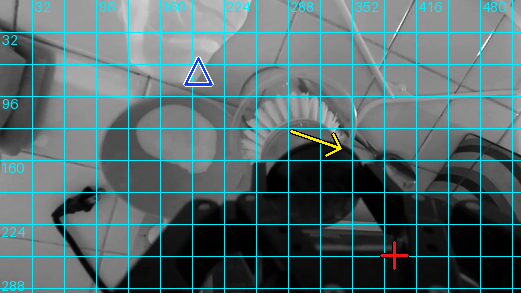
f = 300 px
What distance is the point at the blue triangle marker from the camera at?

Measured from the camera, the point at the blue triangle marker is 28.3cm away.

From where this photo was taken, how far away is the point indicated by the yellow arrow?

The point indicated by the yellow arrow lies at roughly 15.6cm from the camera.

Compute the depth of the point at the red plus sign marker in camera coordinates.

The point at the red plus sign marker sits 9.4cm from the camera.

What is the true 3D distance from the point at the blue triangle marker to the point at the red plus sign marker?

The real-world distance between the point at the blue triangle marker and the point at the red plus sign marker is approximately 23.9cm.

